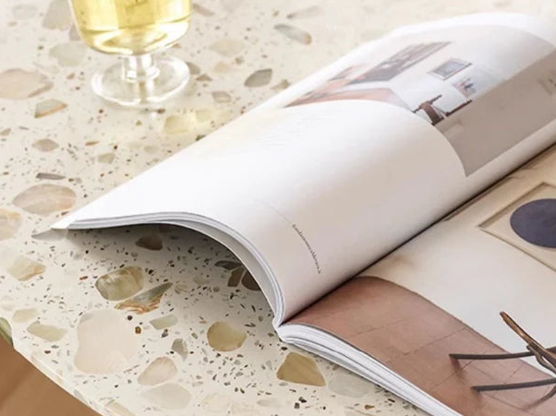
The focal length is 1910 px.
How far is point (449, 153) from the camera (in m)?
0.944
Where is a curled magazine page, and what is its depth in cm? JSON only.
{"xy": [369, 148], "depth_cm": 93.1}
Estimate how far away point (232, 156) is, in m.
0.939
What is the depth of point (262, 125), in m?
0.974
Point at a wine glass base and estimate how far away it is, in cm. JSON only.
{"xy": [142, 88], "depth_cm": 107.6}
